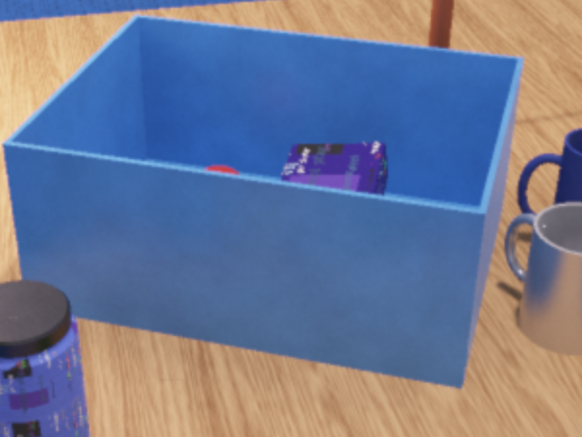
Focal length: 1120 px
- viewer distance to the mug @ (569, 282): 936 mm
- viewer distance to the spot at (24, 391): 761 mm
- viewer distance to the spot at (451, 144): 1151 mm
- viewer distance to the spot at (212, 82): 1186 mm
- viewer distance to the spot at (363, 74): 1137 mm
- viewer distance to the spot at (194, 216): 914 mm
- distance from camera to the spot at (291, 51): 1144 mm
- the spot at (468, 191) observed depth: 1172 mm
